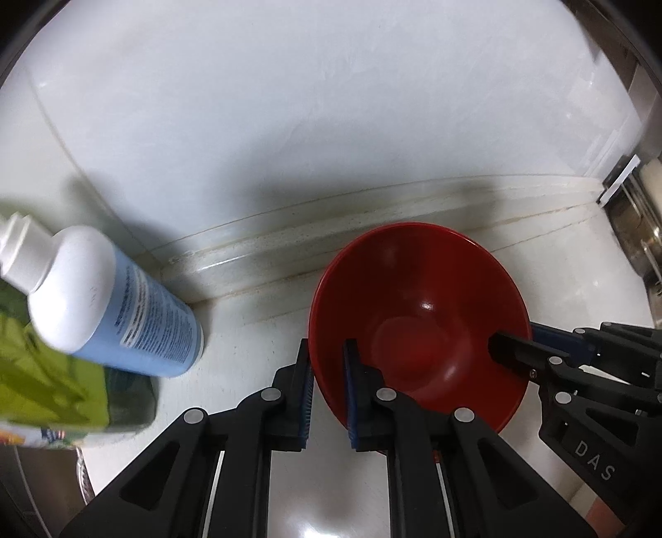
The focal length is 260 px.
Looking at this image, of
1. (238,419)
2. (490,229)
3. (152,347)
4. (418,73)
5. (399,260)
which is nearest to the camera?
(238,419)

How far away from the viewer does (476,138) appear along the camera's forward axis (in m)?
0.137

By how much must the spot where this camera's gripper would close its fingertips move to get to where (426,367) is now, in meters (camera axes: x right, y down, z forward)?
(0.061, 0.019, 0.013)

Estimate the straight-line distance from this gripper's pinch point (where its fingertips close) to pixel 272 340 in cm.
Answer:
6.1

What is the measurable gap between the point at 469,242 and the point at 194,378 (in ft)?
0.681

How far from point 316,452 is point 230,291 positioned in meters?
0.137

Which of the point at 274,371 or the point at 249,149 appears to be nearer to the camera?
the point at 249,149

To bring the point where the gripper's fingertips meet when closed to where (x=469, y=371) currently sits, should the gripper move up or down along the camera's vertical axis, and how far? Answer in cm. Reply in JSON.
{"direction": "down", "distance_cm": 1.9}

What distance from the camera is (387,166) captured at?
0.489 ft

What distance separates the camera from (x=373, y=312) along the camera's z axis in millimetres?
153

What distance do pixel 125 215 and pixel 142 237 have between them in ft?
0.076

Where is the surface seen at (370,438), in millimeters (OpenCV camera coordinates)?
(12, 45, 62)

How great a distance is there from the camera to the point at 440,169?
16.1 cm

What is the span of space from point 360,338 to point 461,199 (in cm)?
14.3

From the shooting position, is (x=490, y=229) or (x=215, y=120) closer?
(x=215, y=120)

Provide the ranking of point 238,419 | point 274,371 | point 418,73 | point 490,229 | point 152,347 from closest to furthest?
point 238,419 < point 418,73 < point 152,347 < point 274,371 < point 490,229

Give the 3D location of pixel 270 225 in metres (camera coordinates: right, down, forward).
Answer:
(-0.038, -0.037, 0.163)

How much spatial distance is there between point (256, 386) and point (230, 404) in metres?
0.024

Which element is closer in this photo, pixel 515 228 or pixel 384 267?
pixel 384 267

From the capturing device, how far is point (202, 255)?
0.522 ft

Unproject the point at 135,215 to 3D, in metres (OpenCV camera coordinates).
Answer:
(-0.115, -0.039, 0.116)

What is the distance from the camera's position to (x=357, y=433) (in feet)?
0.206

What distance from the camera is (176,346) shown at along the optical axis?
130mm

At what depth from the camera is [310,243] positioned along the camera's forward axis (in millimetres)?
173

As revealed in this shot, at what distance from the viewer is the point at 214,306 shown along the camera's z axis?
18.7 cm

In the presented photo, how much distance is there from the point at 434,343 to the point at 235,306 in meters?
0.146

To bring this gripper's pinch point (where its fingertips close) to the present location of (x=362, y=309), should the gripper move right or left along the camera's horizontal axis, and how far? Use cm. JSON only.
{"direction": "right", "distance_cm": 2.0}
